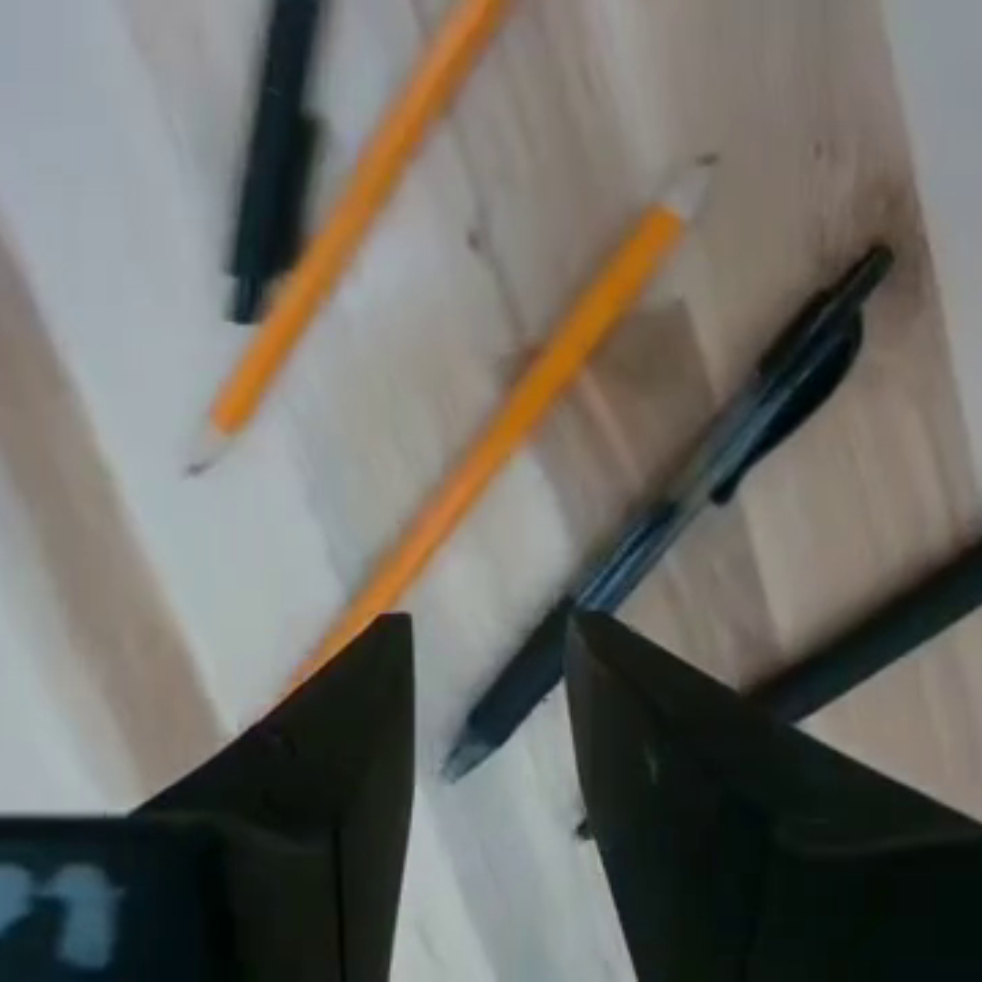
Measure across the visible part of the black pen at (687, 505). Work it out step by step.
True span ≈ 14.3 cm
Edge pixels: (460, 778), (894, 259)
Span in pixels = √((894 - 460)² + (778 - 259)²) = 677 px
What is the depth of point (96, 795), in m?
0.233
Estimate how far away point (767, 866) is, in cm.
5.9
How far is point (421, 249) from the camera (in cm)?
17.8
